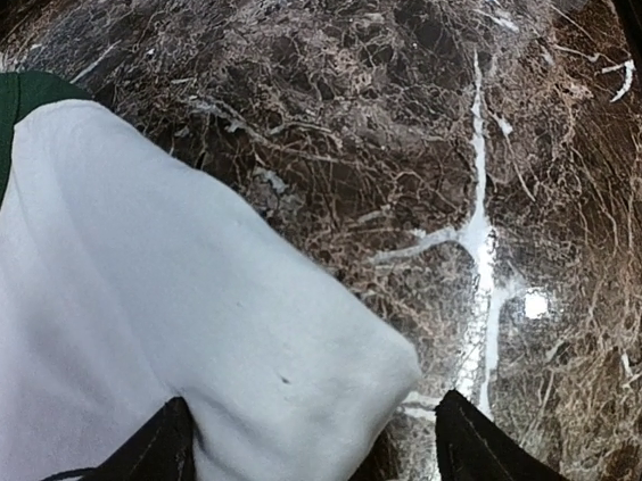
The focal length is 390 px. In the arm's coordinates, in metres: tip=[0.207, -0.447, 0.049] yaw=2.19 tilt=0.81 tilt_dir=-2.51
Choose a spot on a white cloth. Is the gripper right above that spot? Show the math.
White cloth: pixel (128, 287)
Going straight down, the gripper lands at: (316, 416)
Error right in the picture ≈ -0.049 m
Error up in the picture ≈ 0.033 m
Picture right, in the arm's axes = (cos(yaw), sin(yaw)) = (cos(2.19), sin(2.19)) = (-0.580, 0.814)
Picture up, in the arm's axes = (-sin(yaw), cos(yaw)) = (-0.814, -0.580)
Move = error right × picture right + error up × picture up = -0.049 × (-0.580, 0.814) + 0.033 × (-0.814, -0.580) = (0.002, -0.059) m
New position = tip + move = (0.207, -0.447) + (0.002, -0.059) = (0.209, -0.506) m
Distance to move = √(0.002² + (-0.059)²) = 0.059 m
Lined up (within 0.02 m)? 0.059 ≥ 0.02, so no
